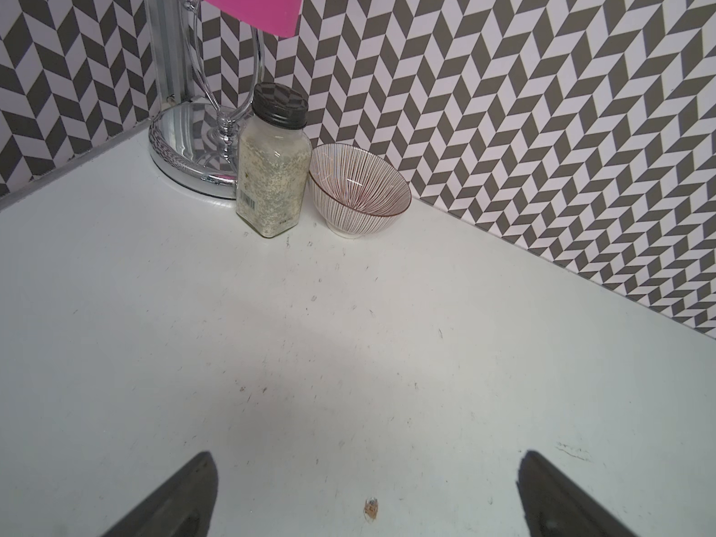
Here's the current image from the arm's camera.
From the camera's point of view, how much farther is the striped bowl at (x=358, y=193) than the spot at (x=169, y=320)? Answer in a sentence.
The striped bowl at (x=358, y=193) sits deeper in the scene than the spot at (x=169, y=320), by 151 mm.

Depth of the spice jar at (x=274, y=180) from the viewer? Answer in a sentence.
Looking through the camera, the spice jar at (x=274, y=180) is about 269 mm away.

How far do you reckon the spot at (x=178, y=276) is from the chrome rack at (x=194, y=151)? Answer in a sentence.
A string stretched from the spot at (x=178, y=276) to the chrome rack at (x=194, y=151) would measure 148 mm.

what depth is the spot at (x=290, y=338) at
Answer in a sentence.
Relative to the camera, the spot at (x=290, y=338) sits at a depth of 249 mm.

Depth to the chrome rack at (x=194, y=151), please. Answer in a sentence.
The distance between the lens and the chrome rack at (x=194, y=151) is 334 mm.

